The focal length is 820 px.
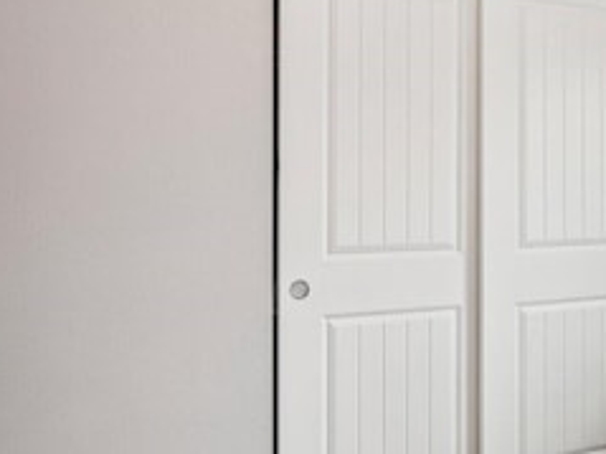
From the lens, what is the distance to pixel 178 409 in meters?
2.55

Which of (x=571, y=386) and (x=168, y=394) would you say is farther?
(x=571, y=386)

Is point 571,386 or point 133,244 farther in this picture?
point 571,386

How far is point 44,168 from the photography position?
2.43m

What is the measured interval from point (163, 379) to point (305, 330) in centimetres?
46

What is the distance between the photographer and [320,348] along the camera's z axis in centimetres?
273

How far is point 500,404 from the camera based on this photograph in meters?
2.89

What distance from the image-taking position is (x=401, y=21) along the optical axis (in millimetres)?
2773

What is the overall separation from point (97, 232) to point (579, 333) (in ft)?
5.68

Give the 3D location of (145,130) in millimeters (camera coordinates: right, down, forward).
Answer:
(-432, -278, 2506)

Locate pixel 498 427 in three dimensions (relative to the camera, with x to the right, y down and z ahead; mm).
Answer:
(706, 726, 2889)

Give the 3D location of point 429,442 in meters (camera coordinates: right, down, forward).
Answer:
(0.45, 0.76, 2.85)

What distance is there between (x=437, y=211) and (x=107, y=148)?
1076 mm

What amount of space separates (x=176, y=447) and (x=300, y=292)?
59cm

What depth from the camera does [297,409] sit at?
2.70 m

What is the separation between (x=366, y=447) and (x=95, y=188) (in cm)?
119

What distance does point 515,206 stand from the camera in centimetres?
289

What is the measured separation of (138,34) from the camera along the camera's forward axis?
2.50 m

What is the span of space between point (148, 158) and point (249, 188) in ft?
1.00

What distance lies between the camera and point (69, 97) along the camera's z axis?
245 centimetres
